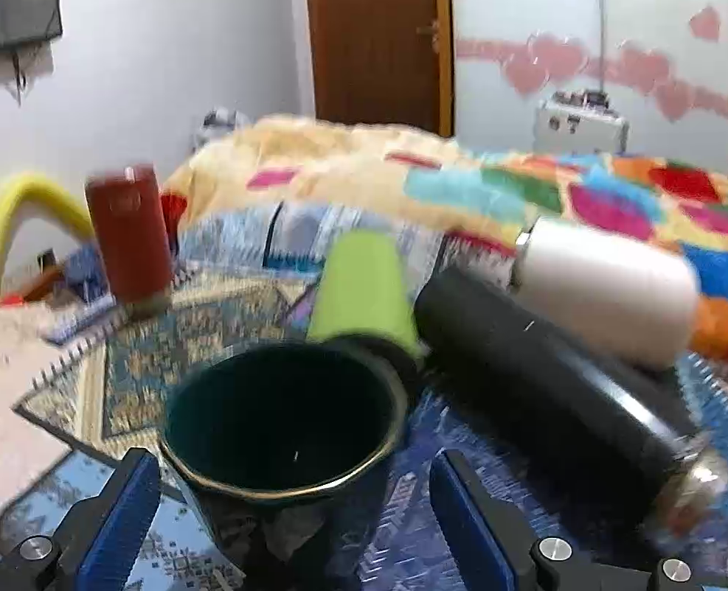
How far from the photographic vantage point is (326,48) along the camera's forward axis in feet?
8.442

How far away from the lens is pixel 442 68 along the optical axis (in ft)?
6.233

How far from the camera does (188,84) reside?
1720 mm

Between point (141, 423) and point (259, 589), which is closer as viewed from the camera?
point (259, 589)

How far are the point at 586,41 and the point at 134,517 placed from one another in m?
2.220

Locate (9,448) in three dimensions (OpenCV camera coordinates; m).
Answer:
(-0.216, 0.091, 0.207)

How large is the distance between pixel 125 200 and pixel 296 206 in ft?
1.064

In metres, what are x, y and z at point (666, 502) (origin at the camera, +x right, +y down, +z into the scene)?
(0.129, 0.078, 0.143)

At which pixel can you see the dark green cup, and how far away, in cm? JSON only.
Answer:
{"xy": [284, 438], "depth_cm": 16.5}

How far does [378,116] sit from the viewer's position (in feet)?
8.870

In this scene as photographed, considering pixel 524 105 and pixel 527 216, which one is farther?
pixel 524 105

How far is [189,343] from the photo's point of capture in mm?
321

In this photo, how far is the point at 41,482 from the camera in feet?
0.618

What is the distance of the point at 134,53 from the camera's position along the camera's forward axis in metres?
1.388

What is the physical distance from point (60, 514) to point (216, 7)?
226.4 cm

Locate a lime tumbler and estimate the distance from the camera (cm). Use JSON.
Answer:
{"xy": [365, 291], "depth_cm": 25.9}

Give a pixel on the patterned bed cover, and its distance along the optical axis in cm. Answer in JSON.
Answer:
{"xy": [129, 365], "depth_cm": 29.3}

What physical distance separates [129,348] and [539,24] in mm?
2098

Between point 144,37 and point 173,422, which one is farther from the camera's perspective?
point 144,37

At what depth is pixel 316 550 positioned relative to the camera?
11.6 centimetres

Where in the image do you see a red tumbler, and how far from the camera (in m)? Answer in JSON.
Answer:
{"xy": [129, 239], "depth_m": 0.320}
